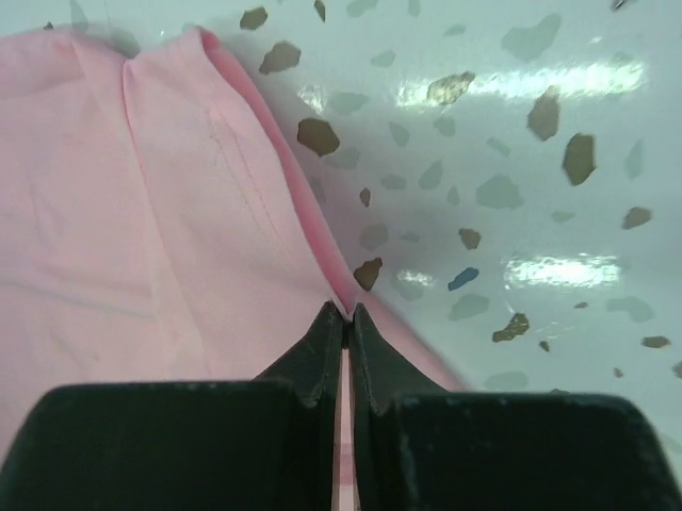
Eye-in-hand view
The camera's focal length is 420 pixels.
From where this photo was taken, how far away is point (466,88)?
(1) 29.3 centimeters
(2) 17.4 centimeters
(2)
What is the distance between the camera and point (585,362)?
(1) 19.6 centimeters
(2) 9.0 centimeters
(1)
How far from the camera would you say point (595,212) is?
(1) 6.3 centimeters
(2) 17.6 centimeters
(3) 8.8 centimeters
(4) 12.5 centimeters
(2)
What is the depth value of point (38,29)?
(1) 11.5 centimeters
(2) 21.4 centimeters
(2)
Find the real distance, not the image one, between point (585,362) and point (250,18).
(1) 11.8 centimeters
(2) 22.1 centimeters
(2)
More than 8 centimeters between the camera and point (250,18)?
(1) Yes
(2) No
(1)
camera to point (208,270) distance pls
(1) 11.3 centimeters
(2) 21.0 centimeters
(2)
